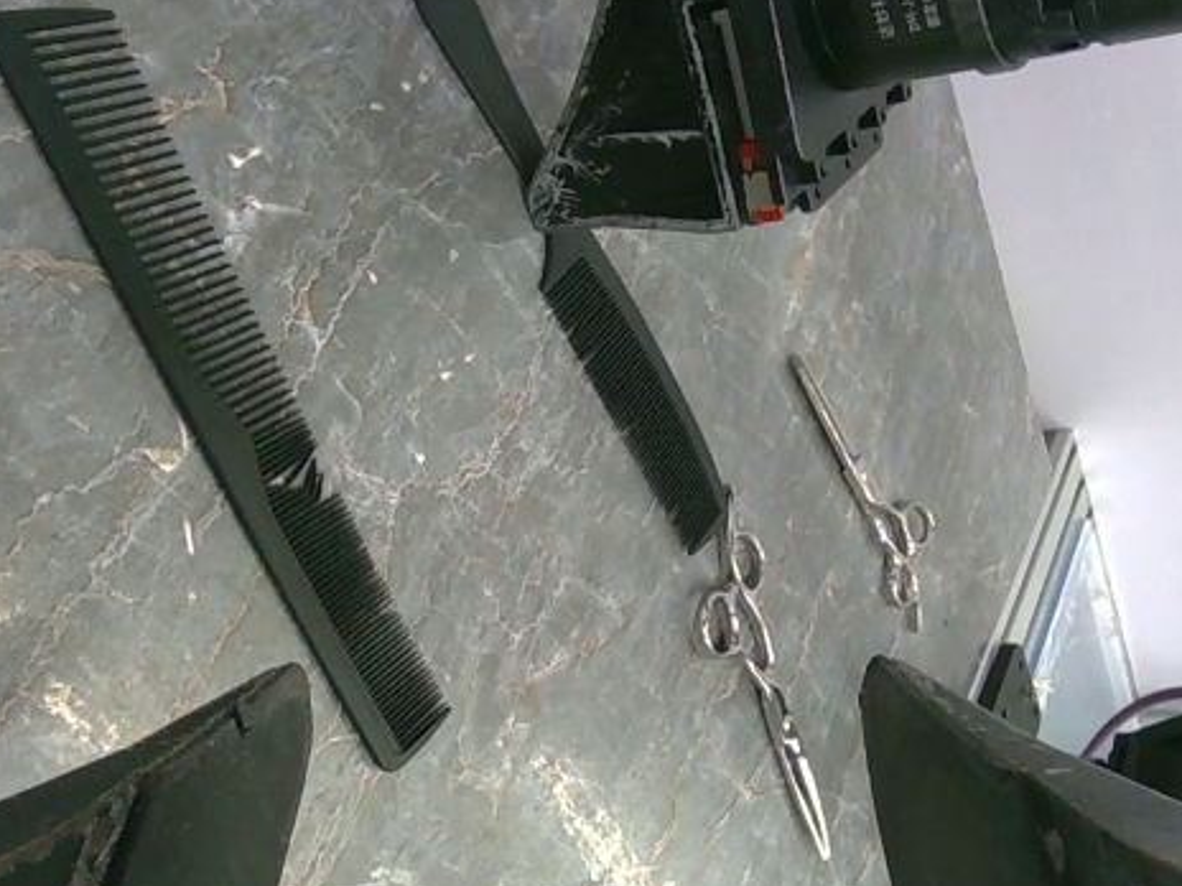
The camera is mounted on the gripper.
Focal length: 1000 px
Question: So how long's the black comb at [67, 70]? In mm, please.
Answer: 184 millimeters

